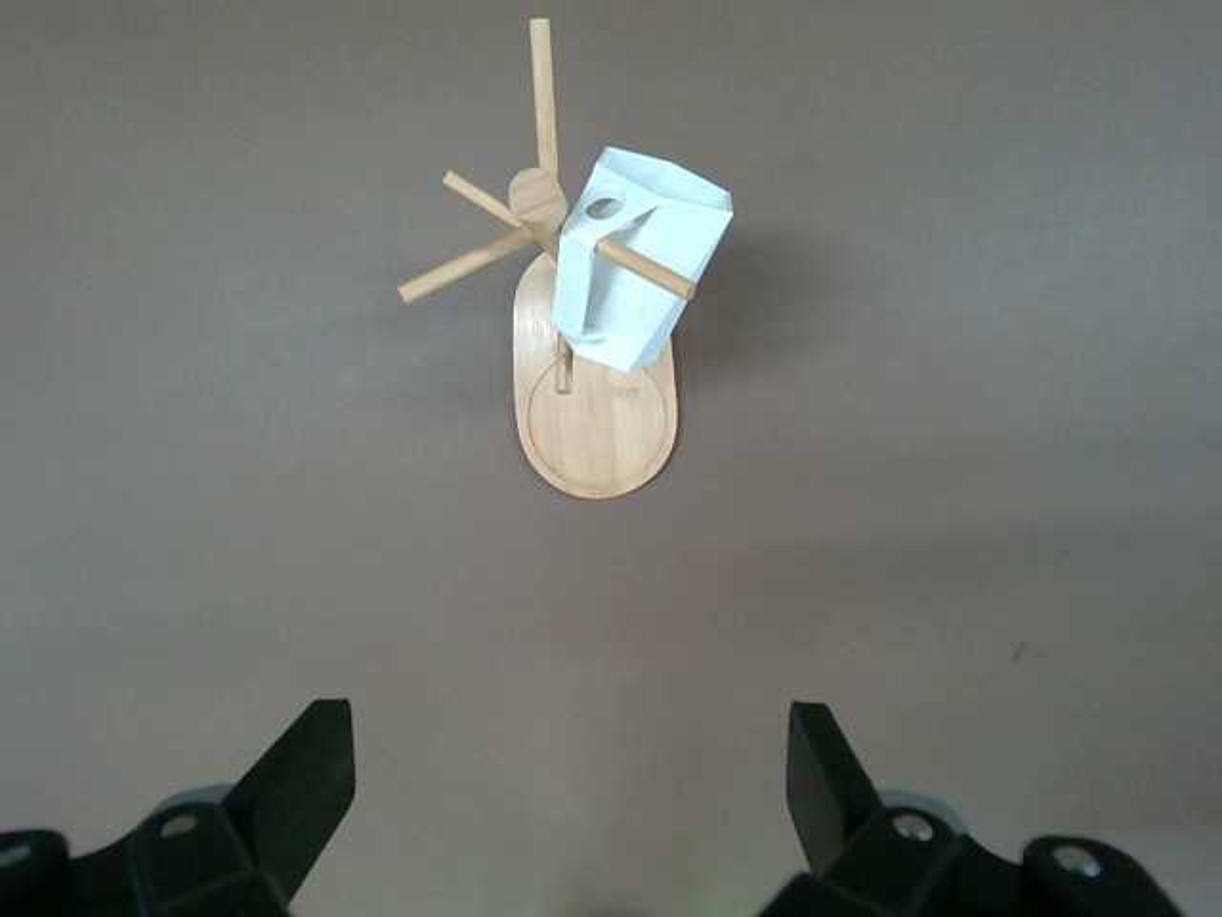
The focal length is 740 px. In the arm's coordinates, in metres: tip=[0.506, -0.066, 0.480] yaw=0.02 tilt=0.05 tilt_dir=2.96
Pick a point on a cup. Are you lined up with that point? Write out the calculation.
Cup: pixel (655, 197)
Spot straight below the gripper: (634, 494)
Error right in the image: about 0.022 m
Error up in the image: about 0.177 m
Image right, in the arm's axes = (cos(yaw), sin(yaw)) = (cos(0.02), sin(0.02)) = (1.000, 0.020)
Image up, in the arm's axes = (-sin(yaw), cos(yaw)) = (-0.020, 1.000)
Move = error right * image right + error up * image up = 0.022 * (1.000, 0.020) + 0.177 * (-0.020, 1.000) = (0.018, 0.177) m
Goal = tip + move = (0.506, -0.066) + (0.018, 0.177) = (0.524, 0.111) m
Distance to move = sqrt(0.018^2 + 0.177^2) = 0.178 m
Lined up (within 0.02 m)? 0.178 >= 0.02, so no
